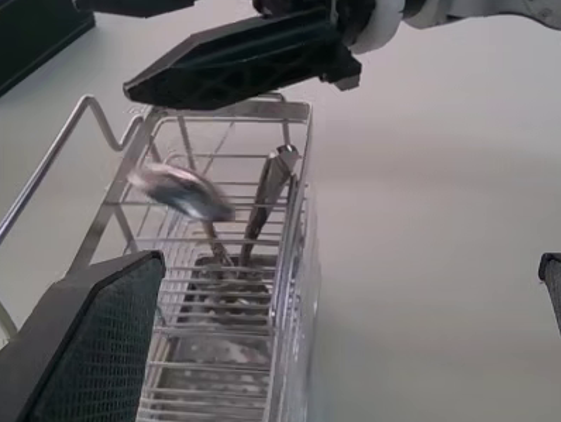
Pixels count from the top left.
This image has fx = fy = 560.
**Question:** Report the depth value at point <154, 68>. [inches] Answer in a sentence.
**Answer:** Point <154, 68> is at a depth of 7.3 inches.

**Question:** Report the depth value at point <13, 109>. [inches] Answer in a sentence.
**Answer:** Point <13, 109> is at a depth of 22.1 inches.

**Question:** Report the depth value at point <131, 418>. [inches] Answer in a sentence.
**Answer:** Point <131, 418> is at a depth of 3.4 inches.

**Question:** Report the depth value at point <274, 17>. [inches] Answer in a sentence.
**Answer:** Point <274, 17> is at a depth of 7.5 inches.

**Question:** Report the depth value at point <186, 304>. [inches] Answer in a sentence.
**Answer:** Point <186, 304> is at a depth of 12.8 inches.

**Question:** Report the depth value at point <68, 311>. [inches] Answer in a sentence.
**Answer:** Point <68, 311> is at a depth of 2.8 inches.

